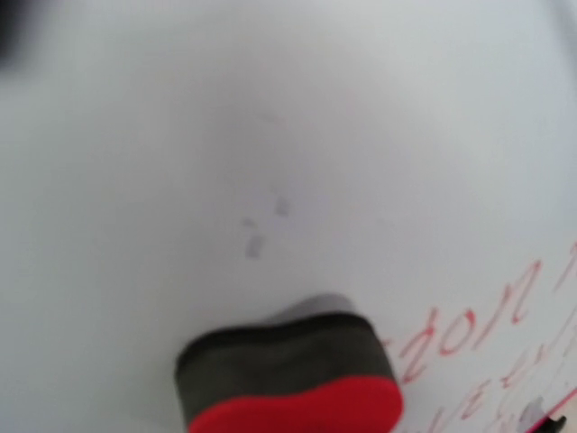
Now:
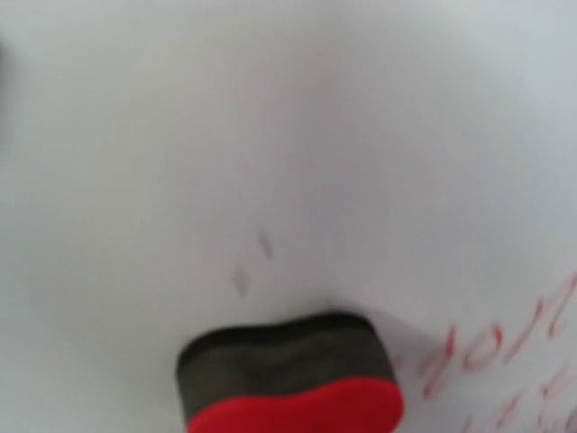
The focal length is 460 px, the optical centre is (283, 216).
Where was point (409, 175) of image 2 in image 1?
[421, 136]
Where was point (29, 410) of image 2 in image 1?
[49, 381]
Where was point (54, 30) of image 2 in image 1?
out of view
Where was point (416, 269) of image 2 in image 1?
[422, 225]
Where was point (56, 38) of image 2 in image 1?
out of view
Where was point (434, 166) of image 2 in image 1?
[440, 129]
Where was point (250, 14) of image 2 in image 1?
out of view
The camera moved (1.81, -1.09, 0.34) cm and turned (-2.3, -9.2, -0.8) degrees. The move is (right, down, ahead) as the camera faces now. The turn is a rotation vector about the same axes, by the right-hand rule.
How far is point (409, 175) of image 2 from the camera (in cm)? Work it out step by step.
In image 1: (421, 136)
Lens distortion: small
Corrected for the turn = (421, 136) rotated by (2.3, 9.2, 0.8) degrees = (509, 114)
Disparity in x = 509 - 409 = 100 px
Pixels from centre = 509 - 283 = 226 px
Depth = (focal length * move right - pixels from centre * move ahead) / disparity = (460 * 1.81 - 226 * 0.34) / 100 = (832.6 - 76.84) / 100 = 755.76 / 100 = 7.6 cm
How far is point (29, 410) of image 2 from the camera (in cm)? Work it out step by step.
In image 1: (49, 381)
Lens distortion: too large to triangulate
Depth: about 7.4 cm
